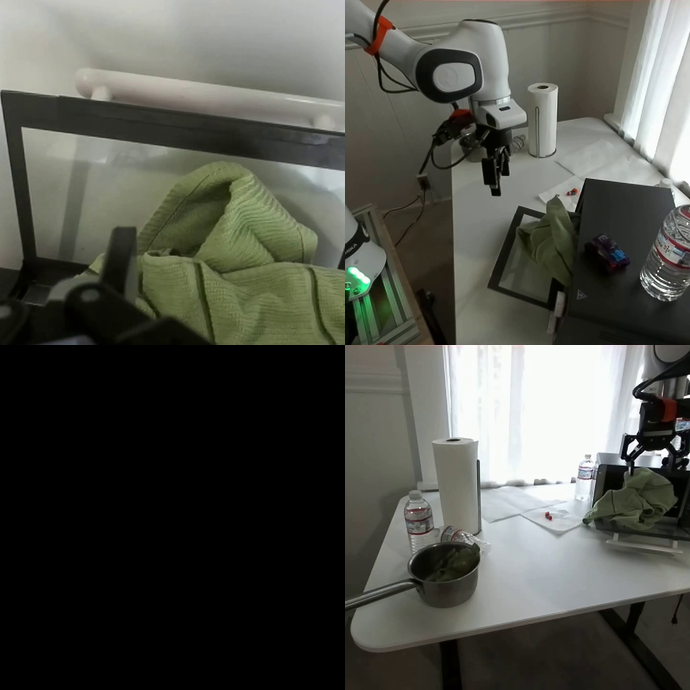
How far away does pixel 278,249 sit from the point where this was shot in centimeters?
33.8
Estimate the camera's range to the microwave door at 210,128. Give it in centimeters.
32.6
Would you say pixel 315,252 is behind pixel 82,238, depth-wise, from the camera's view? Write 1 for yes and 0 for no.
0
